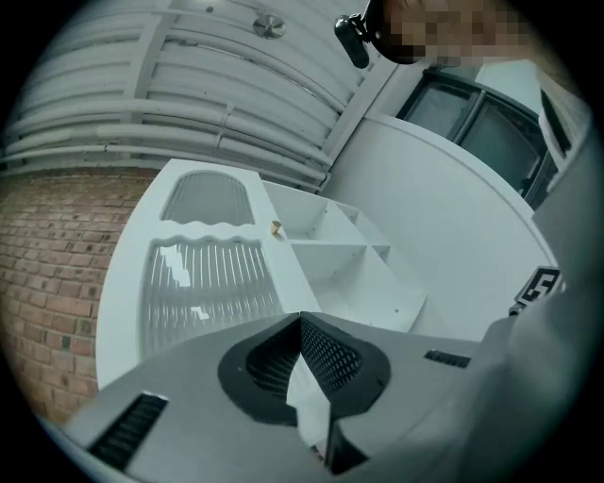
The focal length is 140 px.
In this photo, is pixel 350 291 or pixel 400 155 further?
pixel 400 155

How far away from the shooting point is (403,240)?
0.92m

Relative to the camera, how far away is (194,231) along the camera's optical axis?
0.685 ft

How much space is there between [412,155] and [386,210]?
49.8 cm

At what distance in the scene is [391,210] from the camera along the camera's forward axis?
1.00 meters

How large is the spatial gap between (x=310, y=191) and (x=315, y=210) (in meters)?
0.84

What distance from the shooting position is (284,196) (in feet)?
1.96

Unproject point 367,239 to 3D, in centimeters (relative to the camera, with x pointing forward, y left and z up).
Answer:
(81.3, -39.3, 1.5)

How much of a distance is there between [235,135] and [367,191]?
117.0 cm

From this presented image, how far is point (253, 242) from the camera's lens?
26.1 centimetres

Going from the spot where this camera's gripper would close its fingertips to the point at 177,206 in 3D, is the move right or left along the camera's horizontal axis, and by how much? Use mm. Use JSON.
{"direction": "left", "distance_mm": 260}

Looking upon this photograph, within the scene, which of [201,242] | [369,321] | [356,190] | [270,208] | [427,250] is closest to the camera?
[201,242]

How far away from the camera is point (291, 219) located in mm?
714

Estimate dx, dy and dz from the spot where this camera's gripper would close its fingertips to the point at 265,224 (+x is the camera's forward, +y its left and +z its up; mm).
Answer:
(194, 87, 90)

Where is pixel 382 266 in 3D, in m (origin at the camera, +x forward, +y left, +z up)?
(0.506, -0.312, -0.097)

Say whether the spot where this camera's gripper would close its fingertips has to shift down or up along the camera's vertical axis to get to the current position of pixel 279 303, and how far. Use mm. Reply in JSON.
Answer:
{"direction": "down", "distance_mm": 40}

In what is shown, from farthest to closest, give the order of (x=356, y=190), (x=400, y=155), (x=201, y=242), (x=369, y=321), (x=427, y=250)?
(x=356, y=190), (x=400, y=155), (x=427, y=250), (x=369, y=321), (x=201, y=242)

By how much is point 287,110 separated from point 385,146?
37.36 inches

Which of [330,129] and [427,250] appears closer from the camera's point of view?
[427,250]

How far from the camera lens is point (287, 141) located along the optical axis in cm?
93.0

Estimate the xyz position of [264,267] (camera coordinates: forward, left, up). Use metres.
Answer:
(0.243, 0.066, -0.045)

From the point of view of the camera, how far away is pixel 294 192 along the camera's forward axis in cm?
60.6

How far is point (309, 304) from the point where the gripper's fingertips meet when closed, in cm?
11.7

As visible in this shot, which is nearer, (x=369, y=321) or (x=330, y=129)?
(x=369, y=321)

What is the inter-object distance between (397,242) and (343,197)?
0.69 m

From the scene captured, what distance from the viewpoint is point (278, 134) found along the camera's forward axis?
88.2 centimetres

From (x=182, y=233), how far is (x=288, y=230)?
0.59 metres
